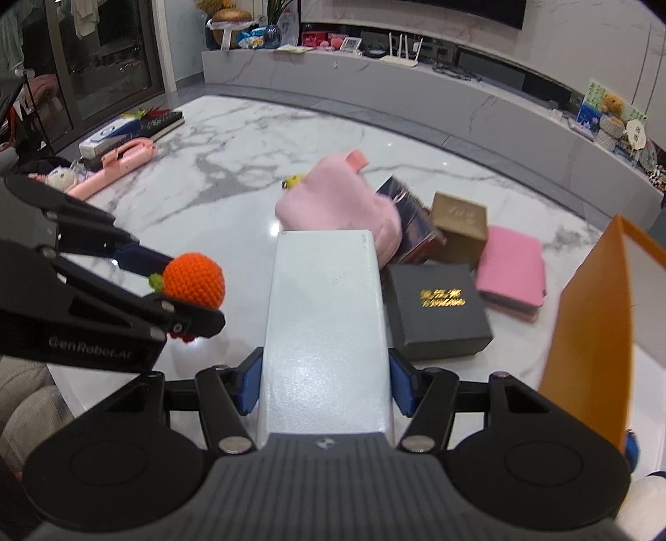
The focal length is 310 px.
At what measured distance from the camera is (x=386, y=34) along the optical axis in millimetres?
1394

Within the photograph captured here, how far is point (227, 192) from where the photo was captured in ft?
1.193

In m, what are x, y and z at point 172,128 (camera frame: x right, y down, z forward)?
(-0.310, -0.304, 0.511)

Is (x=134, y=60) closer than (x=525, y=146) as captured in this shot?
No

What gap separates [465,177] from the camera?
40.3cm

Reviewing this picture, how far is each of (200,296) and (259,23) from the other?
8.211 ft

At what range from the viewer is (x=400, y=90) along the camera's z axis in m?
1.408

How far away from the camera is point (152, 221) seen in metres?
0.331

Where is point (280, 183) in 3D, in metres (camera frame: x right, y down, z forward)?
(-0.060, -0.122, 0.374)

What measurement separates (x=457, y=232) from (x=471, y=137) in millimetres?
1442

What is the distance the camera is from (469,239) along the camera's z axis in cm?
26.3

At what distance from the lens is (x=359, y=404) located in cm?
10.7

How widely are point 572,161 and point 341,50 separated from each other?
4.773ft

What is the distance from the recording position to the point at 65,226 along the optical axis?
11.6 cm

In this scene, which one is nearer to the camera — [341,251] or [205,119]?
[341,251]

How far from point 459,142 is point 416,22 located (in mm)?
780

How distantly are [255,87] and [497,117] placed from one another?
1.653 metres

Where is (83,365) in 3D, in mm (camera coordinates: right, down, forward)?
(-86, 30, 81)

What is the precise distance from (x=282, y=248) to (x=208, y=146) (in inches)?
15.76

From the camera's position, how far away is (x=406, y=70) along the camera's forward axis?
130.6cm

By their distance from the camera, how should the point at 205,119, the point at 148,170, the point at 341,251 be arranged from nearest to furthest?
the point at 341,251
the point at 148,170
the point at 205,119

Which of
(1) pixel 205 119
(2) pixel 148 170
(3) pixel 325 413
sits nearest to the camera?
(3) pixel 325 413

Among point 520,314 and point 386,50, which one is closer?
point 520,314
